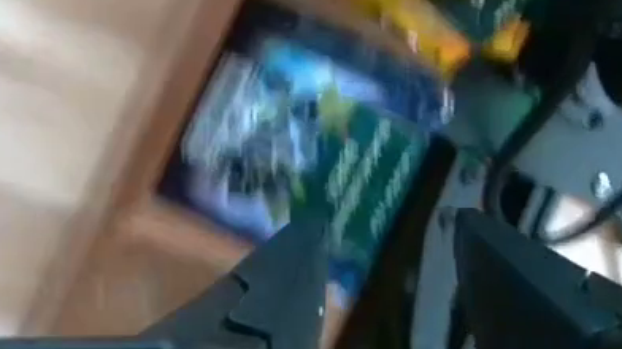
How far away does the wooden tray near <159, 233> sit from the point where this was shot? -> That's 15.1 centimeters.
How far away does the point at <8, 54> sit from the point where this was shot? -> That's 15.8 centimeters.
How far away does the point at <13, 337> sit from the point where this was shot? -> That's 18.1 centimeters.
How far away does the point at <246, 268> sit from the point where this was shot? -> That's 7.7 centimeters.
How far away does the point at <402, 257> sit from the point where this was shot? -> That's 20.8 centimeters.
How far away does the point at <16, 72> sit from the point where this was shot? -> That's 16.0 centimeters.
